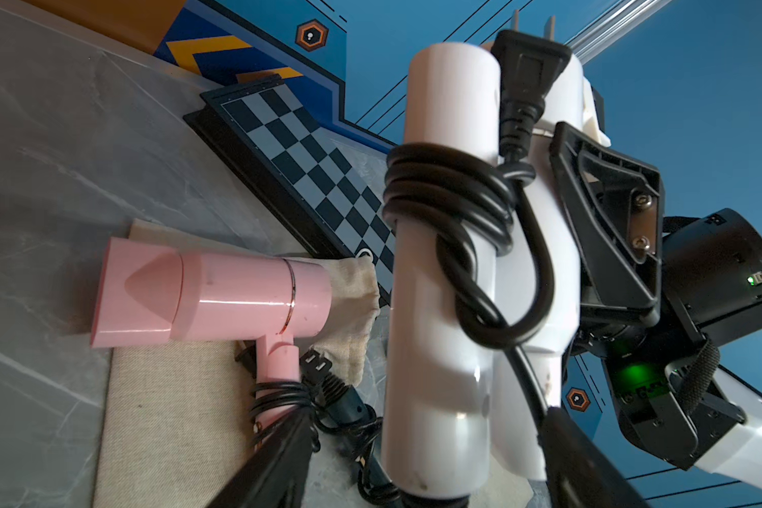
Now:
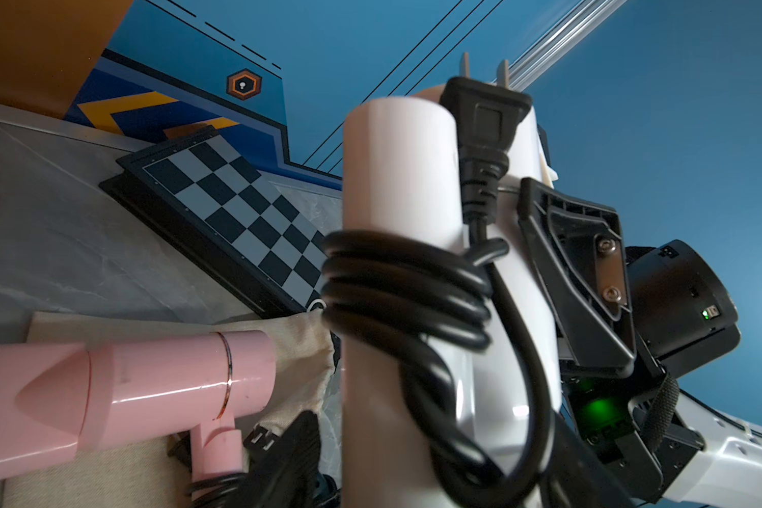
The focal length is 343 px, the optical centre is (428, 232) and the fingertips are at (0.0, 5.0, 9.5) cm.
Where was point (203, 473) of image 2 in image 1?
[266, 376]
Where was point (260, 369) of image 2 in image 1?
[318, 297]
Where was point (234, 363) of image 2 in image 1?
[297, 286]
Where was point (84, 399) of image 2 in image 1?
[178, 293]
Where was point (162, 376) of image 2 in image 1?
[239, 286]
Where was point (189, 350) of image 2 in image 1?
[260, 268]
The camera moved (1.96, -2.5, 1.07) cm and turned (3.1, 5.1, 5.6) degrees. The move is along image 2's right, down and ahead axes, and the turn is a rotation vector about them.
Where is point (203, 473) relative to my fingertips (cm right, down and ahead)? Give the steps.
Match in image 1: (266, 376)
Lens distortion: small, but non-square pixels can throw off triangulation
Depth by eye ≈ 24.1 cm
Right of the camera ≈ -15.8 cm
Down from the camera ≈ 15.9 cm
From the fingertips = (right, down, depth) - fingertips = (-15.8, 15.9, 24.1) - (0.0, 5.0, 9.5) = (-15.8, 10.9, 14.6) cm
Between the fingers? no
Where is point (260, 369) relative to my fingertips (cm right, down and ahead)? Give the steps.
Match in image 1: (318, 297)
Lens distortion: small, but non-square pixels can throw off triangulation
Depth by eye ≈ 28.4 cm
Right of the camera ≈ -13.9 cm
Down from the camera ≈ 10.6 cm
From the fingertips = (right, down, depth) - fingertips = (-13.9, 10.6, 28.4) - (0.0, 5.0, 9.5) = (-13.9, 5.6, 18.9) cm
Between the fingers? no
